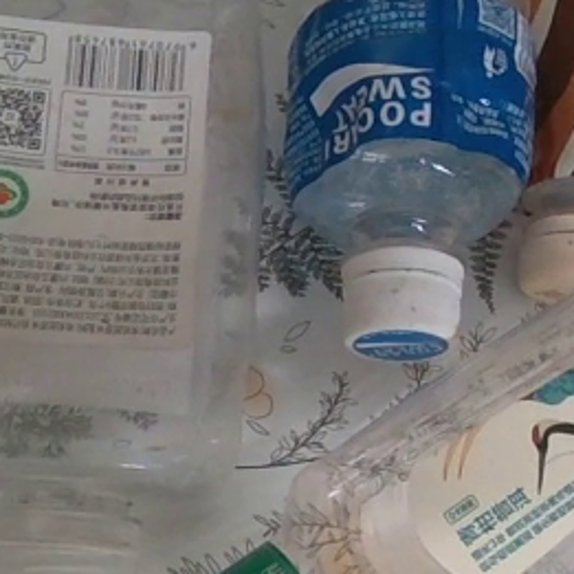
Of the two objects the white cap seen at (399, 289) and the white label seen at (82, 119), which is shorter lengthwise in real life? white cap
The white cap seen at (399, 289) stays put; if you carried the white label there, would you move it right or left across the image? right
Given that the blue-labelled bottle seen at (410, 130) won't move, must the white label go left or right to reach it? right
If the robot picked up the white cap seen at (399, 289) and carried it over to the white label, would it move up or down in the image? up
